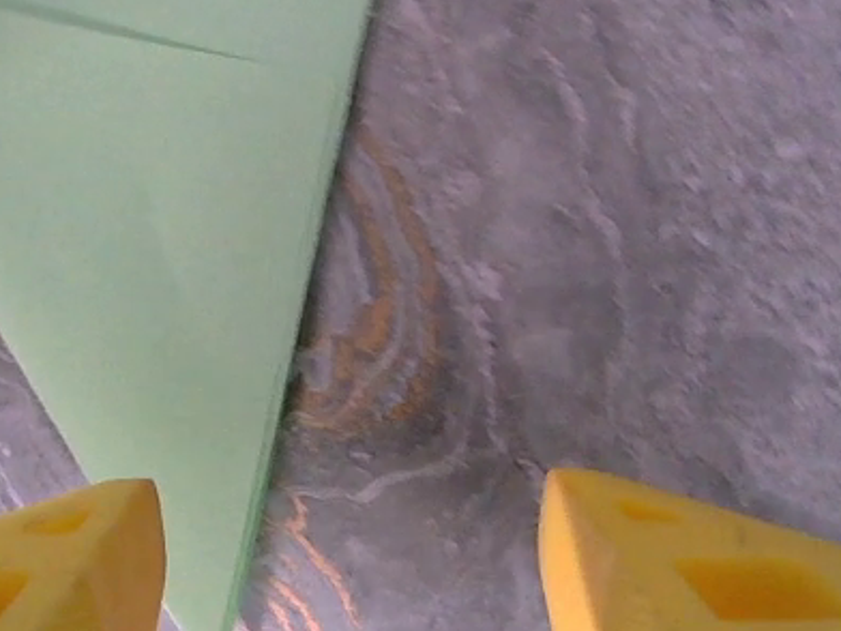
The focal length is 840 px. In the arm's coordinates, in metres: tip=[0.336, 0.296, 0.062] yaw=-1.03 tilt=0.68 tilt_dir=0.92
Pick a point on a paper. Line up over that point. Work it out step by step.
Paper: pixel (151, 5)
Spot straight below the gripper: (429, 466)
Gap right in the image ≈ -0.049 m
Gap up in the image ≈ 0.083 m
Image right, in the arm's axes = (cos(yaw), sin(yaw)) = (cos(-1.03), sin(-1.03)) = (0.515, -0.857)
Image up, in the arm's axes = (-sin(yaw), cos(yaw)) = (0.857, 0.515)
Move = gap right × image right + gap up × image up = -0.049 × (0.515, -0.857) + 0.083 × (0.857, 0.515) = (0.046, 0.085) m
Goal = tip + move = (0.336, 0.296) + (0.046, 0.085) = (0.382, 0.381) m
Length of the move = √(0.046² + 0.085²) = 0.097 m
Lined up to begin with (within 0.02 m)? 0.097 ≥ 0.02, so no
